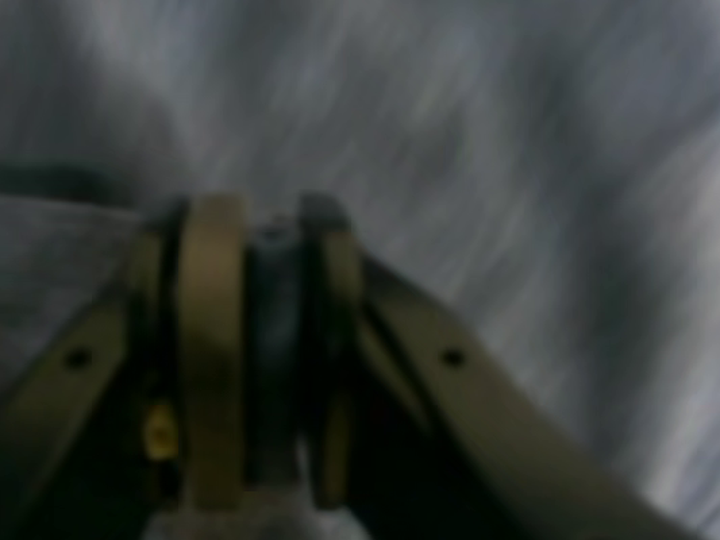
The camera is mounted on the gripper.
The estimated depth of the surface at <104, 130> from the camera is 15.2 cm.
The surface at <693, 64> has a depth from the camera of 17.3 cm.
Relative to the camera, the T-shirt at <347, 3> sits at a depth of 16.0 cm.
